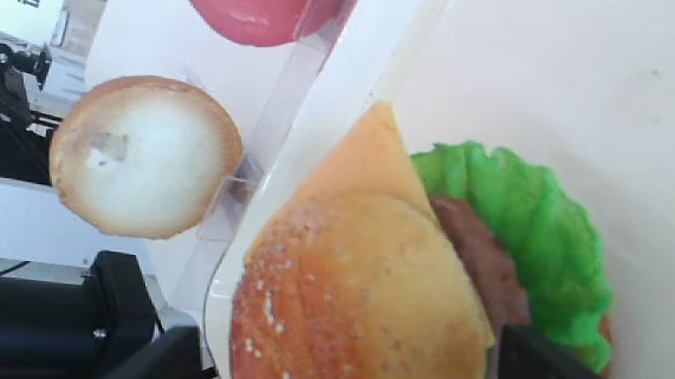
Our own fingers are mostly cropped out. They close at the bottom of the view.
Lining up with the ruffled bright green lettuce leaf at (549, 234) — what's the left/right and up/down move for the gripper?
right: 2.2 in, up: 0.5 in
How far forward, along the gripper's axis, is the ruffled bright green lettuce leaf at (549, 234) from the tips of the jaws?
1.8 in
